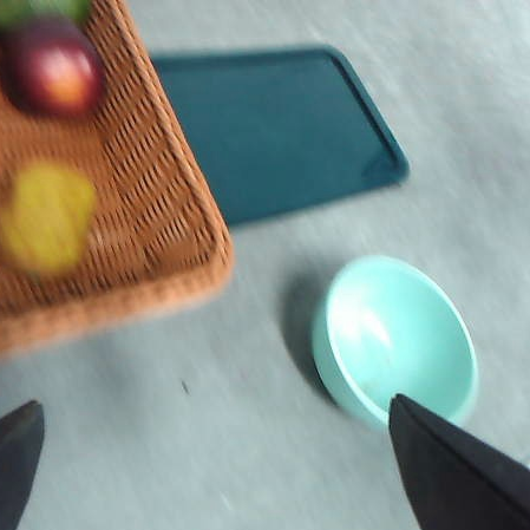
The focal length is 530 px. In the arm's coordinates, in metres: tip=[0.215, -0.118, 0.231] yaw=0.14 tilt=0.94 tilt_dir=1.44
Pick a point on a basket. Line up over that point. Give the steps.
Basket: at (175, 254)
Spot straight below the gripper: (91, 523)
Error right in the image ≈ 0.029 m
Error up in the image ≈ 0.156 m
Image right, in the arm's axes = (cos(yaw), sin(yaw)) = (cos(0.14), sin(0.14)) = (0.990, 0.140)
Image up, in the arm's axes = (-sin(yaw), cos(yaw)) = (-0.140, 0.990)
Move = error right * image right + error up * image up = 0.029 * (0.990, 0.140) + 0.156 * (-0.140, 0.990) = (0.007, 0.159) m
New position = tip + move = (0.215, -0.118) + (0.007, 0.159) = (0.222, 0.041) m
Distance to move = sqrt(0.007^2 + 0.159^2) = 0.159 m
Lined up to begin with (within 0.02 m)? 0.159 >= 0.02, so no
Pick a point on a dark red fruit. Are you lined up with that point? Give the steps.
Dark red fruit: at (54, 69)
Spot straight below the gripper: (91, 523)
Error right in the image ≈ -0.063 m
Error up in the image ≈ 0.248 m
Image right, in the arm's axes = (cos(yaw), sin(yaw)) = (cos(0.14), sin(0.14)) = (0.990, 0.140)
Image up, in the arm's axes = (-sin(yaw), cos(yaw)) = (-0.140, 0.990)
Move = error right * image right + error up * image up = -0.063 * (0.990, 0.140) + 0.248 * (-0.140, 0.990) = (-0.097, 0.237) m
New position = tip + move = (0.215, -0.118) + (-0.097, 0.237) = (0.118, 0.119) m
Distance to move = sqrt((-0.097)^2 + 0.237^2) = 0.256 m
Lined up (within 0.02 m)? 0.256 >= 0.02, so no
